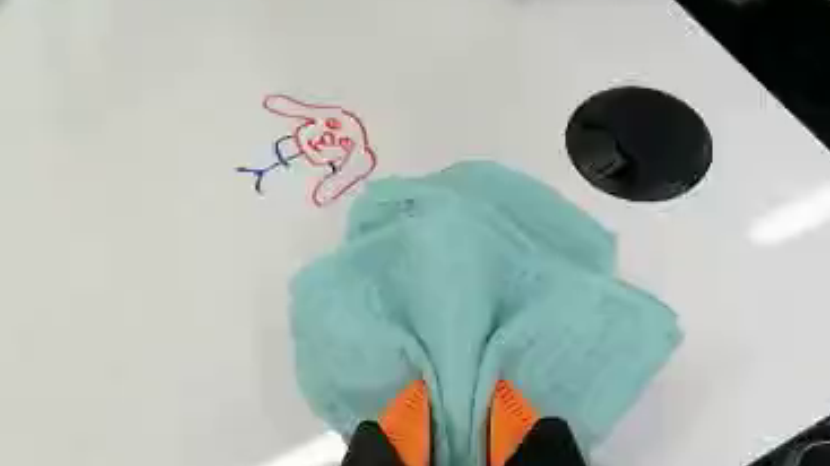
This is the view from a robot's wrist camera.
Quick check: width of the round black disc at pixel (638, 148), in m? It measures about 0.088 meters.
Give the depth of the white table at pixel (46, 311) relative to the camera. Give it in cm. 30.1 centimeters from the camera.
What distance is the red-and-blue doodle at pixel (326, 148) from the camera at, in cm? About 34.1 centimeters.
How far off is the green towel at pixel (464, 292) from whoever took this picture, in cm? 17.8 centimeters or so.
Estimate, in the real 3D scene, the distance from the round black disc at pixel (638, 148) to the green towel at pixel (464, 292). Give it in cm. Close to 20.9 centimeters.
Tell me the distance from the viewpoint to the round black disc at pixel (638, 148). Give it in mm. Maybe 330 millimeters.
